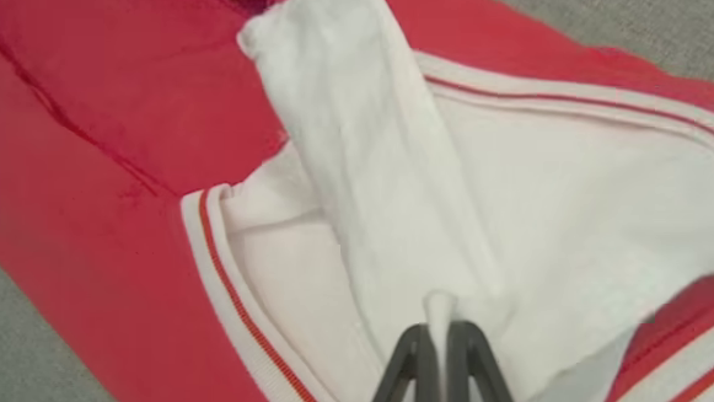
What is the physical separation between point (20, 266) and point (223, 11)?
121 millimetres

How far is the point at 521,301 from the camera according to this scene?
142mm

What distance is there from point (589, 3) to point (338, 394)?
15.0cm

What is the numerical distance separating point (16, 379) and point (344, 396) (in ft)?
0.456

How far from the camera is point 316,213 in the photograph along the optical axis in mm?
192

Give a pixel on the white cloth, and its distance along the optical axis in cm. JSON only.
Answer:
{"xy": [395, 171], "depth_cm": 15.1}

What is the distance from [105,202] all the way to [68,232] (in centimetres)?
1.9

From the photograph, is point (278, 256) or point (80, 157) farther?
point (80, 157)

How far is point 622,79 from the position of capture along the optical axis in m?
0.174

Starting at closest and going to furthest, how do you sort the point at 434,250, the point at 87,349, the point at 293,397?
the point at 434,250, the point at 293,397, the point at 87,349

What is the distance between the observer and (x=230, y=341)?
0.188 meters

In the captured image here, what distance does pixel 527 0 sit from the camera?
0.690 ft

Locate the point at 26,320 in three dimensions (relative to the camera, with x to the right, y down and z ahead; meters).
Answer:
(-0.125, 0.046, 0.237)

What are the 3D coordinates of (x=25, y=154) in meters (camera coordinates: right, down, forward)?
(-0.124, -0.017, 0.244)

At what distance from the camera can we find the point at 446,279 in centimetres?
14.2

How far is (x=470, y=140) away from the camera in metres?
0.173

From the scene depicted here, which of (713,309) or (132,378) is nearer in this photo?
(713,309)

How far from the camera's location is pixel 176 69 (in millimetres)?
238
